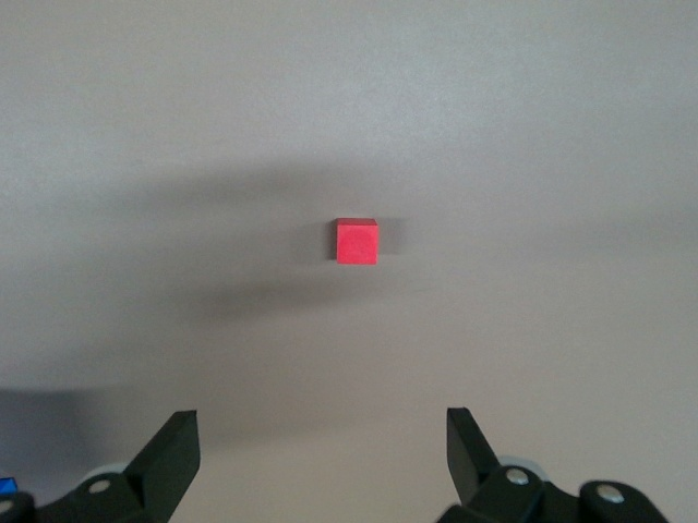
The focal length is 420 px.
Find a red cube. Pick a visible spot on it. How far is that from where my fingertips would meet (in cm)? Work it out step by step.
Where the fingertips would meet: at (323, 416), depth ≈ 16.4 cm
Red cube: at (357, 233), depth ≈ 36.7 cm
Ahead = object depth − fingertip depth = 36.7 − 16.4 = 20.3 cm
Right of the fingertips ≈ 1.6 cm
Down from the fingertips ≈ -8.5 cm
Distance = √(ahead² + right² + down²) = √(20.3² + 1.6² + (-8.5)²) = 22.1 cm
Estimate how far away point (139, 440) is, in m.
0.45
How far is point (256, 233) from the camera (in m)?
0.40
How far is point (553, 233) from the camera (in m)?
0.41
